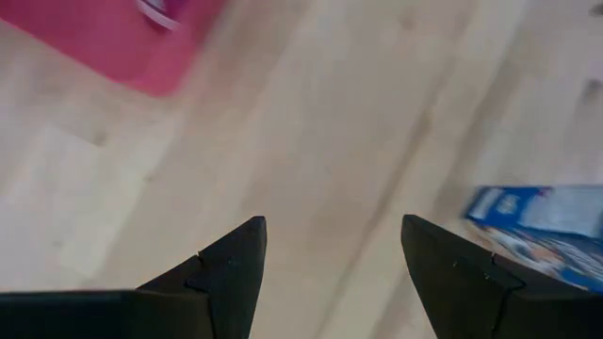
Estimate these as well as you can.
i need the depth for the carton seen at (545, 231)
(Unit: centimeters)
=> ~20.4 cm
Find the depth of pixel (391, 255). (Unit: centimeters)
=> ~27.7 cm
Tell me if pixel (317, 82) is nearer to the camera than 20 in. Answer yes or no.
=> yes
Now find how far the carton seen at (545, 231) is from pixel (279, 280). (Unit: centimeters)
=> ~20.2 cm
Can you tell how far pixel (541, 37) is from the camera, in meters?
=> ~0.301 m
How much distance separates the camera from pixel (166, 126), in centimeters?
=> ~25.8 cm
